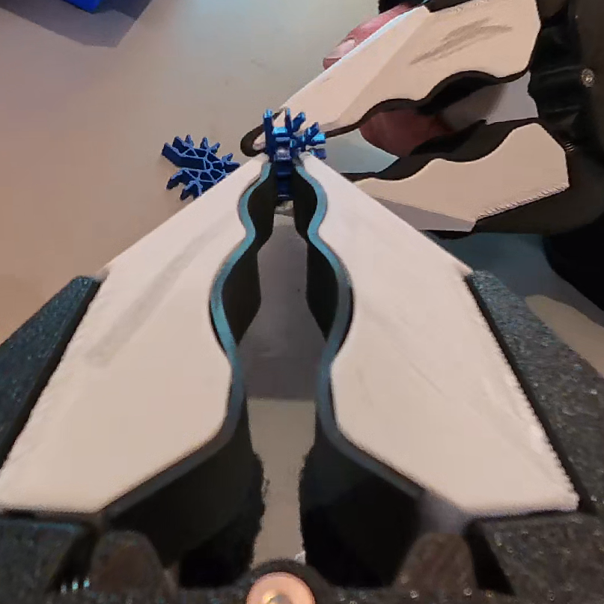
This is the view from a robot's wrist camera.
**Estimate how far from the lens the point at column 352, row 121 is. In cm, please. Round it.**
16 centimetres.

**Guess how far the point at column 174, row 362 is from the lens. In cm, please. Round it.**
8 centimetres.

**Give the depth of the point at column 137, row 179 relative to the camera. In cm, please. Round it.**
25 centimetres.

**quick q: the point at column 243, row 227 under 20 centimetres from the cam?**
Yes.

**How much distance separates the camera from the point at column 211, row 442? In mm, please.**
72 millimetres.

